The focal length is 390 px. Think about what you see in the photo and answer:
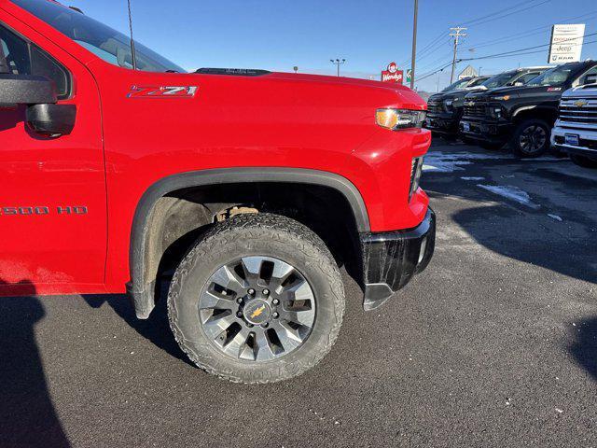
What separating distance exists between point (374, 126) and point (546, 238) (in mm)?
3698

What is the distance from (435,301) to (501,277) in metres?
0.87

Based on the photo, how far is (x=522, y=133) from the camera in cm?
951

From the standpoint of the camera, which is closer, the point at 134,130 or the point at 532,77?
the point at 134,130

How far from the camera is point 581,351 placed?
249cm

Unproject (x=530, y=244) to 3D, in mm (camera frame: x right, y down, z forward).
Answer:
(2614, 226, 4379)

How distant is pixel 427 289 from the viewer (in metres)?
3.35

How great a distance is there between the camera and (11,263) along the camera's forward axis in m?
1.97

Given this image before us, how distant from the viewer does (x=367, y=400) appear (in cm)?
210

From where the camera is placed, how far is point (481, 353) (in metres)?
2.49

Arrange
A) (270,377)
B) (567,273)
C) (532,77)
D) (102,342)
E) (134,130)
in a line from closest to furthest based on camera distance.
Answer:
1. (134,130)
2. (270,377)
3. (102,342)
4. (567,273)
5. (532,77)

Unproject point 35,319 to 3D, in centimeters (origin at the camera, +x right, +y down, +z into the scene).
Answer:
(-195, 71, 289)

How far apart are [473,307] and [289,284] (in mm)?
1752

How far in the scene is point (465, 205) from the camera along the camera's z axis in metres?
5.93

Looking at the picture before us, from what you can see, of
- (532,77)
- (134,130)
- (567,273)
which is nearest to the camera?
(134,130)

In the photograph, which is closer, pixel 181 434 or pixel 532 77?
pixel 181 434

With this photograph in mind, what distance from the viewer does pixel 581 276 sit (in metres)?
3.59

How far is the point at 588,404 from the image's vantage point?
6.72 ft

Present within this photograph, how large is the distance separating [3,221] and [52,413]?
1.01m

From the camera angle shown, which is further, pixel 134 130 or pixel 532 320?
pixel 532 320

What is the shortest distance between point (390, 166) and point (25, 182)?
1.74 meters

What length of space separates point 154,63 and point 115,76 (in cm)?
111

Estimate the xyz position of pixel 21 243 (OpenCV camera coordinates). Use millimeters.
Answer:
(-1371, 95, 1925)
